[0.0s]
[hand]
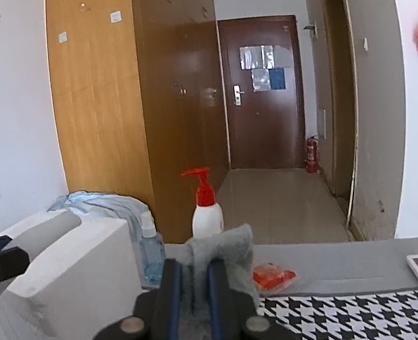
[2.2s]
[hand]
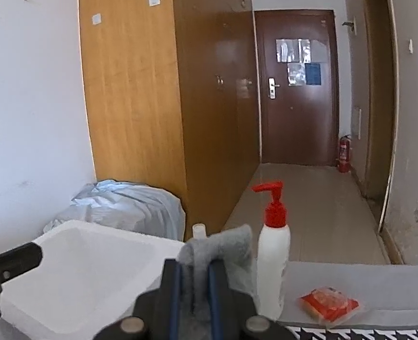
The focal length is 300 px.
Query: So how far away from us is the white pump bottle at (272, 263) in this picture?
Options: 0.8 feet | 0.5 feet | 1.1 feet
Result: 1.1 feet
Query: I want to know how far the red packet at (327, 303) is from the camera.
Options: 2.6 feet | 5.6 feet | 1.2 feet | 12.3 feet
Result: 1.2 feet
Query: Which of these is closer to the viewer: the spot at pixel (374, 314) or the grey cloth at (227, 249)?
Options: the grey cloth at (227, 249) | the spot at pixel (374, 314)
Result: the grey cloth at (227, 249)
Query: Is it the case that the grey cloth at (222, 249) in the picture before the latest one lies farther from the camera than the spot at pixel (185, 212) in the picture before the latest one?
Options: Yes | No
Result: No
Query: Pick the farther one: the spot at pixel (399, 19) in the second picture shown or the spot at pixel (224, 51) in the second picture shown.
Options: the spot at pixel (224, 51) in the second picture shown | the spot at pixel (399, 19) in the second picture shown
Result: the spot at pixel (224, 51) in the second picture shown
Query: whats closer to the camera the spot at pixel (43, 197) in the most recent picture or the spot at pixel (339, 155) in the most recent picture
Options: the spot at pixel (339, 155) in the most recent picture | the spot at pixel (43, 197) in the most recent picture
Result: the spot at pixel (43, 197) in the most recent picture
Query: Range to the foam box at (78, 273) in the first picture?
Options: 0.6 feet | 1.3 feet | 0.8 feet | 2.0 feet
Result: 0.8 feet
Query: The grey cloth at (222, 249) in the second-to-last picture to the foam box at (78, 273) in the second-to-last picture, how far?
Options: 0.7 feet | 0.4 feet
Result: 0.7 feet
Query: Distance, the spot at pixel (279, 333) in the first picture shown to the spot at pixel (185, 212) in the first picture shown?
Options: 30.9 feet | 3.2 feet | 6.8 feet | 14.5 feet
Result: 6.8 feet
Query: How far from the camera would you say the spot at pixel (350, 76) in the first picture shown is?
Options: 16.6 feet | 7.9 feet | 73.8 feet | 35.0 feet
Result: 7.9 feet
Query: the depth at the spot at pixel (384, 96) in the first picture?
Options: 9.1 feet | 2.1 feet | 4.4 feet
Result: 4.4 feet
